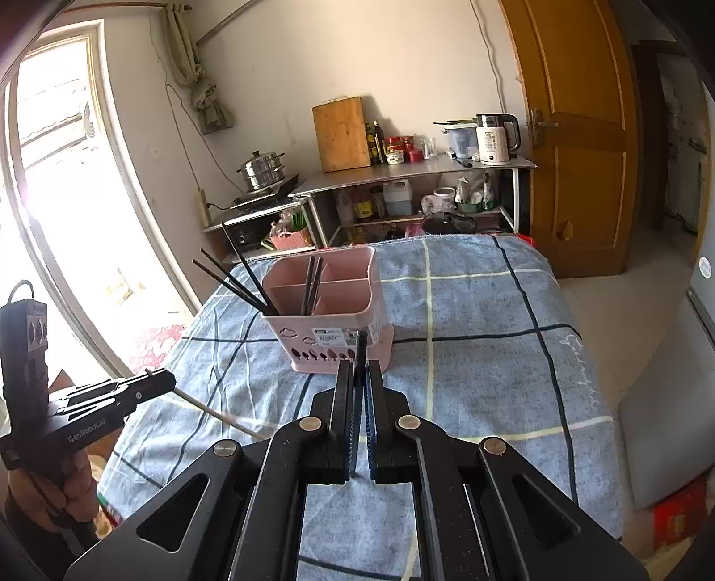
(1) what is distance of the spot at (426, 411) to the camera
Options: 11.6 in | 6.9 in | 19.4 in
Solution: 11.6 in
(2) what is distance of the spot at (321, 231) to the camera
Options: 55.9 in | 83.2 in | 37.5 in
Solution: 55.9 in
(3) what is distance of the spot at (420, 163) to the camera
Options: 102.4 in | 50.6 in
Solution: 50.6 in
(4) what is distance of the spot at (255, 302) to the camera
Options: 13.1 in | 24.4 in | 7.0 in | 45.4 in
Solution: 13.1 in
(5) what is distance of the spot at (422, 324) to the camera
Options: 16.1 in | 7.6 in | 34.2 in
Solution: 16.1 in
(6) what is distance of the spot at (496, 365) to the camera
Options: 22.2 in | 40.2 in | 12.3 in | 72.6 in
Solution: 12.3 in
